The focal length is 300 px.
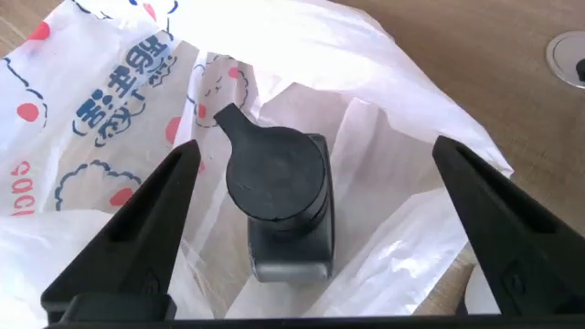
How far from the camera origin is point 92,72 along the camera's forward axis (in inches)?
8.91

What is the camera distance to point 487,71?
10.03 inches

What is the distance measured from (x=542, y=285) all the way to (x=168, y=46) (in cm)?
27.4

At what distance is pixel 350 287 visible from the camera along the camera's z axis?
14.4 centimetres

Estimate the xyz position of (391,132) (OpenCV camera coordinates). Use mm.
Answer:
(69, -22, 208)

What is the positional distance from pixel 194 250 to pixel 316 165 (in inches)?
6.04

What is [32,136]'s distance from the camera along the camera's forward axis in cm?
19.1

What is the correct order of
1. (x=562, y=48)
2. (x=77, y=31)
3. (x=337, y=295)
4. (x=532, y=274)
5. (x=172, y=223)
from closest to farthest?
(x=532, y=274), (x=172, y=223), (x=337, y=295), (x=77, y=31), (x=562, y=48)

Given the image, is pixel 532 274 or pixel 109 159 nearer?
pixel 532 274

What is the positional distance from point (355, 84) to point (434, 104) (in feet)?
0.15

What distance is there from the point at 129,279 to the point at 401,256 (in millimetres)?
108

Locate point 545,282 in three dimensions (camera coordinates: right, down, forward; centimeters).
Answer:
(5.7, 2.7, 6.7)

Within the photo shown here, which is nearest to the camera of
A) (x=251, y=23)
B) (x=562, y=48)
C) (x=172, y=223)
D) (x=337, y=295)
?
(x=172, y=223)

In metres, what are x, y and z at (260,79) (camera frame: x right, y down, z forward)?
(-0.028, -0.073, 0.258)

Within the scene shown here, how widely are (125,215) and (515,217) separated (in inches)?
4.12

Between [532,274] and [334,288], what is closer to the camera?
[532,274]

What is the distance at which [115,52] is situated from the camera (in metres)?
0.24

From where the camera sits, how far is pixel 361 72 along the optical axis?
16.4cm

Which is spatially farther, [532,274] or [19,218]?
[19,218]

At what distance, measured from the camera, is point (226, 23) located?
0.599ft

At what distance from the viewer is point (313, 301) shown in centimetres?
17.9

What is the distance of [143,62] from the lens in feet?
0.81

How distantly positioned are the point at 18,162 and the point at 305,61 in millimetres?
191
